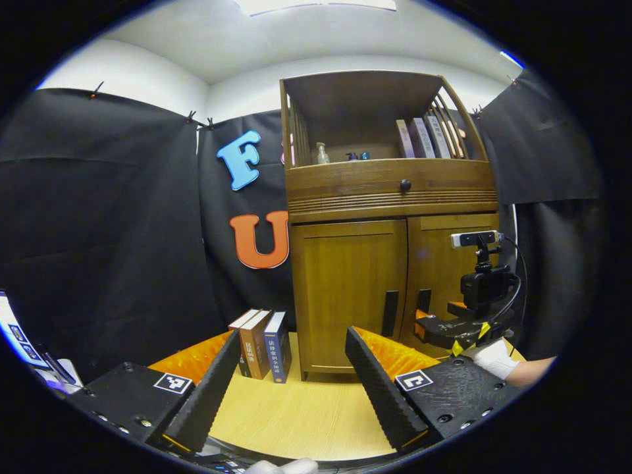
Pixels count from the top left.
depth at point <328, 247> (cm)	47
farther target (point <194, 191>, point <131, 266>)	point <194, 191>
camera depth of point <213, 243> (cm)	97
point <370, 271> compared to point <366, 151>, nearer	point <370, 271>
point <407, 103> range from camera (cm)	61
